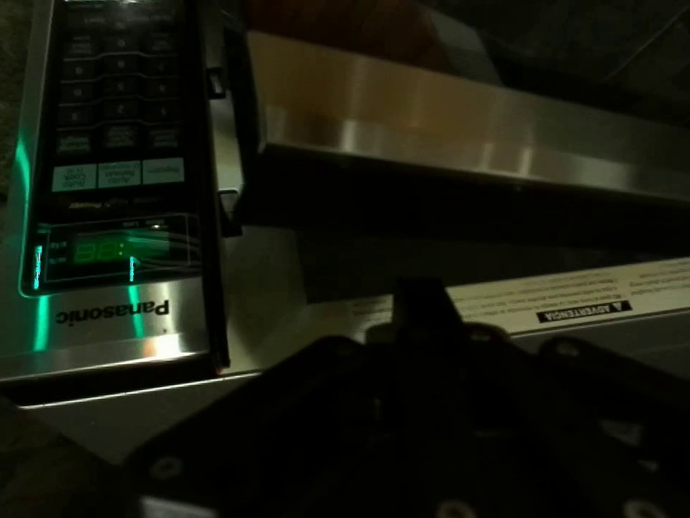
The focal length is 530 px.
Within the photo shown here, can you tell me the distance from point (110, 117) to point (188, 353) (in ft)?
0.459

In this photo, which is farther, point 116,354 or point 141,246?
point 141,246

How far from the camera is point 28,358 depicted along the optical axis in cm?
20.4

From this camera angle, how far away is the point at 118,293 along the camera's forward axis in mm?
223

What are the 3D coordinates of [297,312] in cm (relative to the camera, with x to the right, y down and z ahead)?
(-2.1, 2.4, 23.4)

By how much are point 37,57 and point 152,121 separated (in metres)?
0.081

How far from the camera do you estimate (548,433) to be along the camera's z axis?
0.089 metres

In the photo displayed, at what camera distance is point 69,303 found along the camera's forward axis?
0.218 meters

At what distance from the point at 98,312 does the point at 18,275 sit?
40 millimetres

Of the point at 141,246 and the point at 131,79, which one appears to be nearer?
the point at 141,246

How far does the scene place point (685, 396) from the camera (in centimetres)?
10.7

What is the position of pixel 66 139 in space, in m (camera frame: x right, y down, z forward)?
(-0.141, -0.061, 0.261)

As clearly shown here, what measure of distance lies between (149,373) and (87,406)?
47 millimetres

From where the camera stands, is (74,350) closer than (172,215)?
Yes

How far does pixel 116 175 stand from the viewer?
0.254 metres

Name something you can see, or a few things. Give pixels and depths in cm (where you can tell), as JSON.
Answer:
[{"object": "label strip", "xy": [639, 288]}, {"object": "green display", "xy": [103, 249], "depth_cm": 23.3}]

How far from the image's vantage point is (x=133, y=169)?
25.7 centimetres

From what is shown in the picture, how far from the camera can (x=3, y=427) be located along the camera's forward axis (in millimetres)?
553
